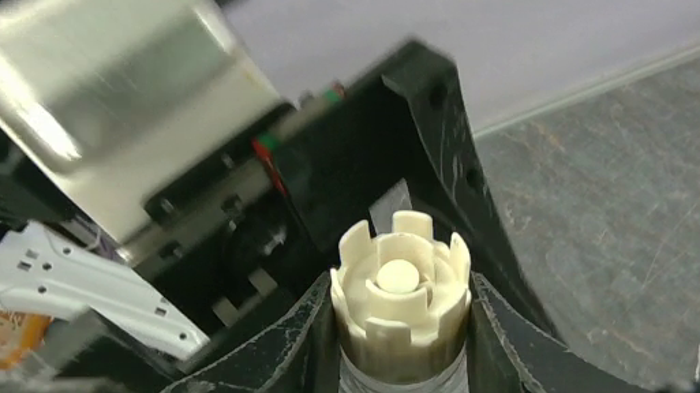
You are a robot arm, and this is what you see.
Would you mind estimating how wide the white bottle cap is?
3.1 cm.
